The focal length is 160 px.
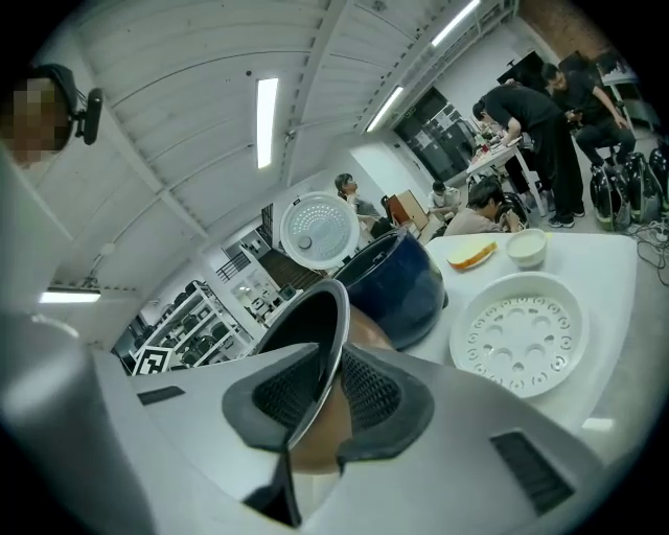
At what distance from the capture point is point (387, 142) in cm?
357.1

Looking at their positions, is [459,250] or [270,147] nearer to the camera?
[459,250]

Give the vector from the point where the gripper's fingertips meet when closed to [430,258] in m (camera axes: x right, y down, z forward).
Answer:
(0.221, -0.066, 0.203)

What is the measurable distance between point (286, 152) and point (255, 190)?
40.41 inches

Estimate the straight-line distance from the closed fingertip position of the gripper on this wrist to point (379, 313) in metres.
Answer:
0.20

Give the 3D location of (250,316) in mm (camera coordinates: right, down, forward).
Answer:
(-1531, 978, 2718)

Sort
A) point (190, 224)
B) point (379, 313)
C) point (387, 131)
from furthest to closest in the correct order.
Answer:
point (387, 131) > point (190, 224) > point (379, 313)

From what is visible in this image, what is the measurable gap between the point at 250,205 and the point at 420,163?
487.1cm

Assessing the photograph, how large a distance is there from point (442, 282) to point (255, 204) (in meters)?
3.58

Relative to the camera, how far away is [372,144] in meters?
3.32

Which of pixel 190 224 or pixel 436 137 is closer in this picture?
pixel 190 224

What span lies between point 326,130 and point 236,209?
96.18 inches

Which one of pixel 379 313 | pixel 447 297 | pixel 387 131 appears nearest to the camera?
pixel 379 313

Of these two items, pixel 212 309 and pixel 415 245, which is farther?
pixel 212 309

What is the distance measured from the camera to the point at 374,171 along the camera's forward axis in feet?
10.24

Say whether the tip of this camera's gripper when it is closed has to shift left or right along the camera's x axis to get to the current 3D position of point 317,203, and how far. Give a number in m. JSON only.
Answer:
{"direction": "left", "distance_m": 0.042}

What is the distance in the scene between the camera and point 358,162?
302.9 centimetres

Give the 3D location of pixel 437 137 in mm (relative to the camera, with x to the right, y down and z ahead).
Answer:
(2876, -3450, 3101)

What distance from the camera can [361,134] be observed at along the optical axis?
3.16 metres

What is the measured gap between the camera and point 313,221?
52.5 centimetres

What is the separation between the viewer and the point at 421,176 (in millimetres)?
3816

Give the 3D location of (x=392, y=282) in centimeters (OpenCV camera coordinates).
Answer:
(10.7, 3.2, 26.5)

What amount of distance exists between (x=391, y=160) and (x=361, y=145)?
87.8 centimetres

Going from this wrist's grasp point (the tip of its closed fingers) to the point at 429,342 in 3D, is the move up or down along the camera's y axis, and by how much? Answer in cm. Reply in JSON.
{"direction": "down", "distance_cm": 11.5}

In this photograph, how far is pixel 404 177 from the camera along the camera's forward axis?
11.321ft

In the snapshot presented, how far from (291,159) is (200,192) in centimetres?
165.9

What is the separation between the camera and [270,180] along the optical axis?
117.02 inches
